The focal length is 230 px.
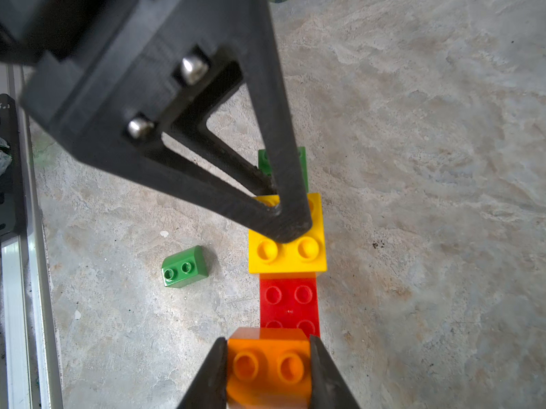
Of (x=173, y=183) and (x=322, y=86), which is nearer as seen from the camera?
(x=173, y=183)

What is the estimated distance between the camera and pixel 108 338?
209 mm

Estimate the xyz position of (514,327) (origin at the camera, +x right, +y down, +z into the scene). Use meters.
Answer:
(0.208, 0.099, 0.202)

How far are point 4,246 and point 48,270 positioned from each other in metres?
0.07

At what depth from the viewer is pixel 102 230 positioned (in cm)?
24.8

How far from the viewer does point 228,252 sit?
23.4cm

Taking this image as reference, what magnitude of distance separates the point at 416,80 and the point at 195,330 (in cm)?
36.6

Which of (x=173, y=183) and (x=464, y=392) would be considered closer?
(x=173, y=183)

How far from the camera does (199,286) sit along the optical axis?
223 mm

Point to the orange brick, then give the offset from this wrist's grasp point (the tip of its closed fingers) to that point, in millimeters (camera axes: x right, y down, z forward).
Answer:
(268,368), offset (2, -3, -16)

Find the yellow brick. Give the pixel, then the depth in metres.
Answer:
(288, 255), 0.098 metres

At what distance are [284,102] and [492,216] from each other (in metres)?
0.28

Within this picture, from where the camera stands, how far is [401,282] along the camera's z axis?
0.715 ft

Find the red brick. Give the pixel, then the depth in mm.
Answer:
(289, 301), 114 mm

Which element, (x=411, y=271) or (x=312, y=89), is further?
(x=312, y=89)

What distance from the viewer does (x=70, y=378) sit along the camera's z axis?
19.8 centimetres

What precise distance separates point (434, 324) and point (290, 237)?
0.20m

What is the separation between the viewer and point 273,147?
7.2cm

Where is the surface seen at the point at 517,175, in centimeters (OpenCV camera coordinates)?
(25.2, -2.7, 25.1)

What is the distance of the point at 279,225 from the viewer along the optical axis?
0.290 ft
